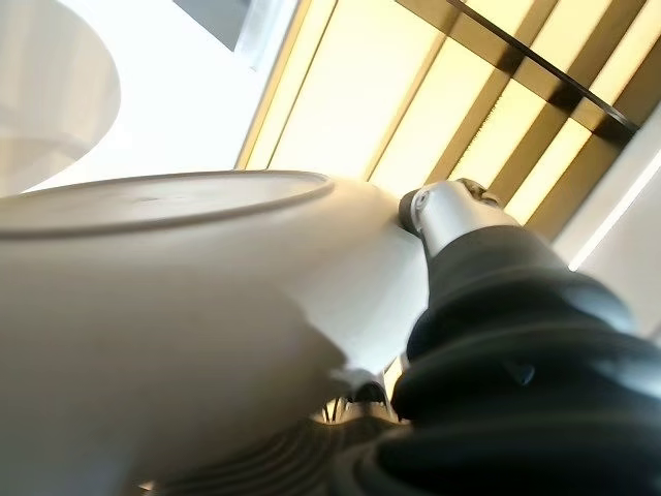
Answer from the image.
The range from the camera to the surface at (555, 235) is 78.8 centimeters.
